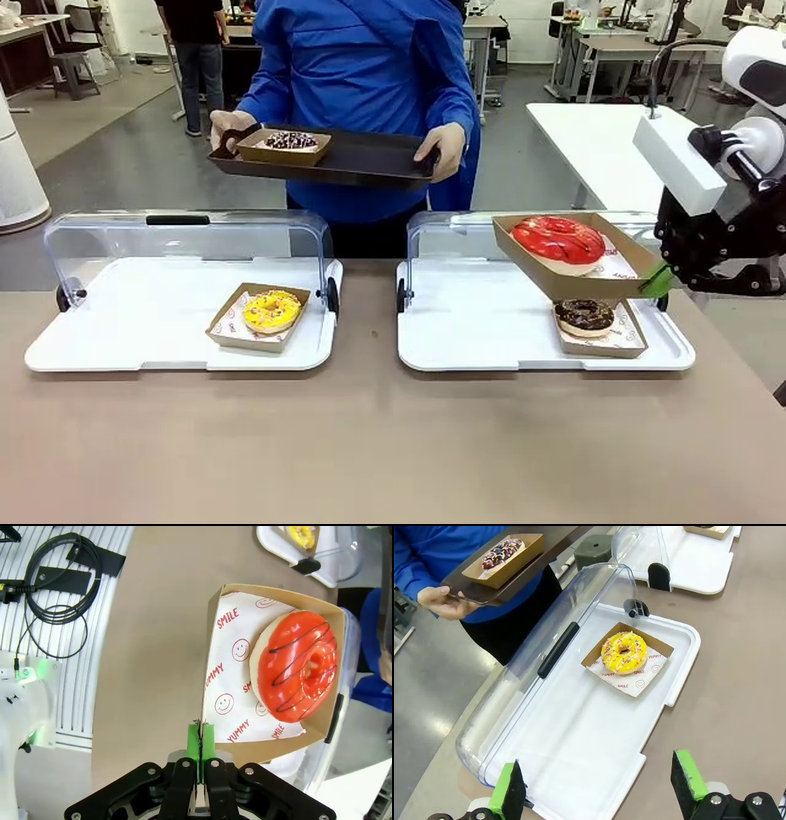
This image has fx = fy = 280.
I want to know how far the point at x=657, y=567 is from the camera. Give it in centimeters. 59.3cm
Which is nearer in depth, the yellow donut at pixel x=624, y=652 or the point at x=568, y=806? The point at x=568, y=806
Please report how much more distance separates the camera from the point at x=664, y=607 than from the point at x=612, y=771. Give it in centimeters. 15.7cm
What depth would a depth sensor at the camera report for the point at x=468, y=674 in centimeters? 201.8cm
